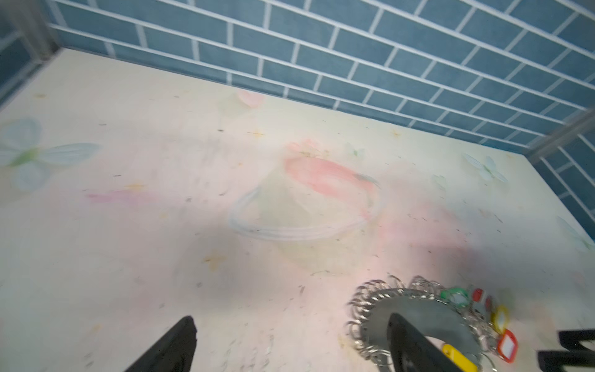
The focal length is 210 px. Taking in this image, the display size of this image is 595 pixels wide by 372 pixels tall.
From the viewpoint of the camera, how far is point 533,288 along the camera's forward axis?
0.355m

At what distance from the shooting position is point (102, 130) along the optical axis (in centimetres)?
29.5

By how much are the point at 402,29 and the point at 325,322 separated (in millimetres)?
477

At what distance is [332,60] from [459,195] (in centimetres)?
36.7

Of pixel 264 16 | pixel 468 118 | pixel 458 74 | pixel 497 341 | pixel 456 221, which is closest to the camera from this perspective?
pixel 497 341

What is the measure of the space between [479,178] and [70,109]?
0.784 meters

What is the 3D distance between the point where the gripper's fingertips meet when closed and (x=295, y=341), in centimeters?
15.9

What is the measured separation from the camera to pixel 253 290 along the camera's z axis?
241 millimetres

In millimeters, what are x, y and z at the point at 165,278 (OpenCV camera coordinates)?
(-134, 75, 225)

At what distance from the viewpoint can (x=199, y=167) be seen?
0.305 meters

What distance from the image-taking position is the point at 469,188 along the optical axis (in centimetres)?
45.4

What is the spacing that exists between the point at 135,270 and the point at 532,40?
742 millimetres

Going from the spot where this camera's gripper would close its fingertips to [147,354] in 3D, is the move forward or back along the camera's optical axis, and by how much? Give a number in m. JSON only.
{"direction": "back", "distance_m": 0.022}

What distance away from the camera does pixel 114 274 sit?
0.707 ft

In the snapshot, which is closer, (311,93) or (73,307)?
(73,307)

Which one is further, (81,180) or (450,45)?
(450,45)

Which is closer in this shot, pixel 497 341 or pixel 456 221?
pixel 497 341

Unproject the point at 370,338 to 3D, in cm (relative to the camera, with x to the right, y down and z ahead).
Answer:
(9.7, 14.9, 24.7)

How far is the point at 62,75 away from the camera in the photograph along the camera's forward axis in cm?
32.7

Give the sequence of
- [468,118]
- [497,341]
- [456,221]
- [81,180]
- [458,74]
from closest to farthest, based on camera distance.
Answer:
[81,180] → [497,341] → [456,221] → [458,74] → [468,118]

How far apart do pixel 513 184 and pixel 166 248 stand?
0.753m

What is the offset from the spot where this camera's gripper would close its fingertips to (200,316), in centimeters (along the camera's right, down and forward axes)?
(-9.1, 5.7, 12.2)

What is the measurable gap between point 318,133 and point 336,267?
9.80 inches

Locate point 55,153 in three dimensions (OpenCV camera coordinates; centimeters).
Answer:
(-29.4, -6.0, 26.3)

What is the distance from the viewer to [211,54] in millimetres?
407

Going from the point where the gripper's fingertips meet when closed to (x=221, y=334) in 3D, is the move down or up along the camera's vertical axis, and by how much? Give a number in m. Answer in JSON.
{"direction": "down", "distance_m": 0.074}

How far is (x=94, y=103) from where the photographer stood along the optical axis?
1.034 ft
